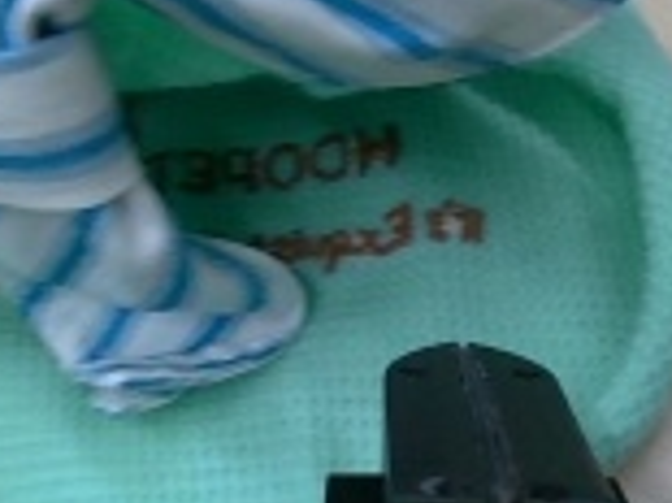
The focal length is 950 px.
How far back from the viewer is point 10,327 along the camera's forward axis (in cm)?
12.9

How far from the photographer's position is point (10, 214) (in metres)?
0.101

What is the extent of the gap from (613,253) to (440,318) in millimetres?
25

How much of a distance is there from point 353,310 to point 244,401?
2.0cm

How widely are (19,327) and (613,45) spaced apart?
0.089 metres

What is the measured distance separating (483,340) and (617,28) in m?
0.047

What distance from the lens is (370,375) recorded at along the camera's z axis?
0.387ft

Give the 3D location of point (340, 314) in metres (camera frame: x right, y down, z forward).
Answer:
(0.001, 0.009, 0.125)

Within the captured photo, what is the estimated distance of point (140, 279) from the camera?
0.339ft

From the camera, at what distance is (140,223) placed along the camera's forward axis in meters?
0.102

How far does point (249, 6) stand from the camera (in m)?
0.088

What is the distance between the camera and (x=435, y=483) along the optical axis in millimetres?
72

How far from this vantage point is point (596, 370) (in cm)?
11.7

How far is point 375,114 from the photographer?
0.146 meters

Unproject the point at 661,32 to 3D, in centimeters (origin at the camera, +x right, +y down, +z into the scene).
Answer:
(5.8, -3.8, 17.0)

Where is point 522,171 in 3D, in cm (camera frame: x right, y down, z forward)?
(2.7, -1.1, 13.8)
